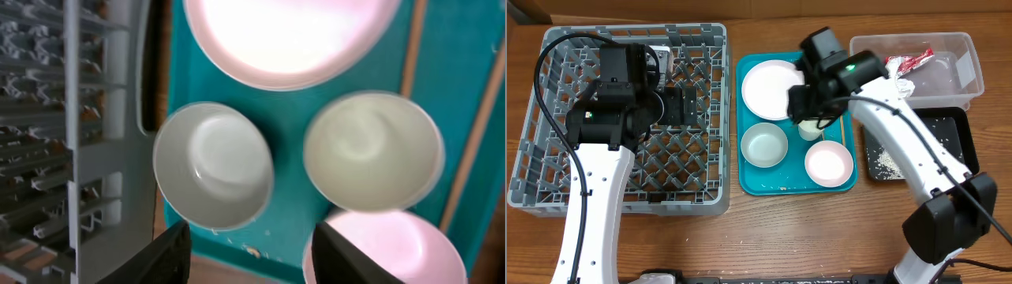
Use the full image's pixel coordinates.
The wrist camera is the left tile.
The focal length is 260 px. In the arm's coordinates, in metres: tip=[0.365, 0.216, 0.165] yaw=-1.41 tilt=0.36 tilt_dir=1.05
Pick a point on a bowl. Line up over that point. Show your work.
Bowl: at (214, 167)
Spot straight below the gripper: (299, 144)
Gap right in the picture ≈ -0.090 m
Gap up in the picture ≈ -0.029 m
Picture right, in the arm's axes = (cos(yaw), sin(yaw)) = (cos(-1.41), sin(-1.41)) = (0.160, -0.987)
Picture up, in the arm's axes = (-sin(yaw), cos(yaw)) = (0.987, 0.160)
Move = gap right · picture right + gap up · picture up = -0.090 · (0.160, -0.987) + (-0.029) · (0.987, 0.160) = (-0.043, 0.084) m
Goal = tip + move = (0.365, 0.216) + (-0.043, 0.084) = (0.322, 0.300) m
Length of the move = √((-0.043)² + 0.084²) = 0.094 m
Lined up already (within 0.02 m)? 0.094 ≥ 0.02, so no
